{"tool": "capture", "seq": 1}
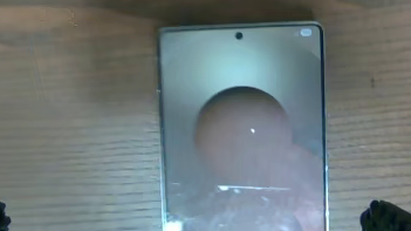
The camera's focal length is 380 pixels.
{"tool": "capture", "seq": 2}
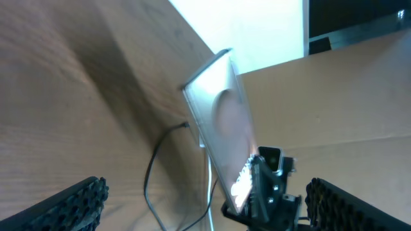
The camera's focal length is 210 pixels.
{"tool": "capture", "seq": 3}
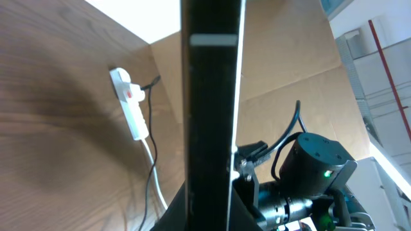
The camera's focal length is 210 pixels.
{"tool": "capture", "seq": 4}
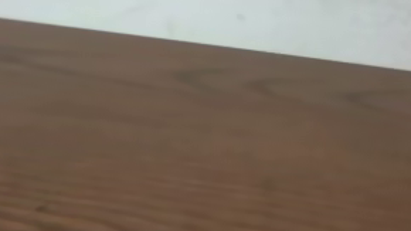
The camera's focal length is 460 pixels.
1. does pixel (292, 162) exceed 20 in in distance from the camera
No
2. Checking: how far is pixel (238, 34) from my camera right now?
Its depth is about 23.9 in.
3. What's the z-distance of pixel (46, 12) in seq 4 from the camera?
24.1 in, roughly.
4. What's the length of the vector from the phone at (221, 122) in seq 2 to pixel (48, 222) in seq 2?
Somewhere around 5.9 in.
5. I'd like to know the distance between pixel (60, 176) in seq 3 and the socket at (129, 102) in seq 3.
About 11.0 in, straight-line.
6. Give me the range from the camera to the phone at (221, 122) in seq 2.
7.7 in, roughly.
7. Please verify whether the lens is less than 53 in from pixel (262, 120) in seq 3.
Yes
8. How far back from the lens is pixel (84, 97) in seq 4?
I'd estimate 18.6 in.
